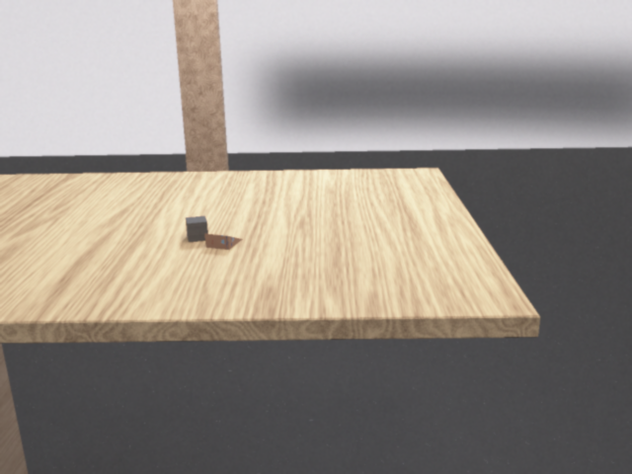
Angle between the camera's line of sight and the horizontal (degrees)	20
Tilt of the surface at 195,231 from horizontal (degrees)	90
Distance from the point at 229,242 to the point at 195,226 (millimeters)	70
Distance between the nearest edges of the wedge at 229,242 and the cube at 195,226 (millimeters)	10
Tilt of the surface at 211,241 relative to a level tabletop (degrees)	90
